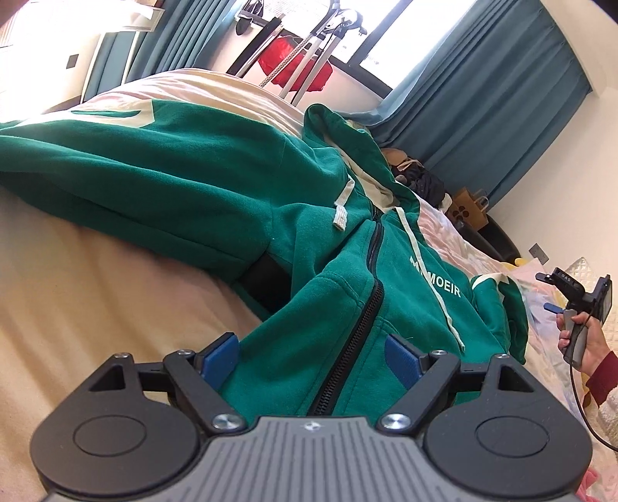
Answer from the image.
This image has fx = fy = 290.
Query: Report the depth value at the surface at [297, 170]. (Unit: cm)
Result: Approximately 29.6 cm.
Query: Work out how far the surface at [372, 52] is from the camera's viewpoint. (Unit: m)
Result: That's 1.495 m.
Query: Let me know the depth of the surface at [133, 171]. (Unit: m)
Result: Approximately 0.165 m.
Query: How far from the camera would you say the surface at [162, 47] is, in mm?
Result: Looks like 1183 mm.
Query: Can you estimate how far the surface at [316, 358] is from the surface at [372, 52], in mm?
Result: About 1993 mm apart.
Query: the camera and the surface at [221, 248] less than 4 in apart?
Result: No.
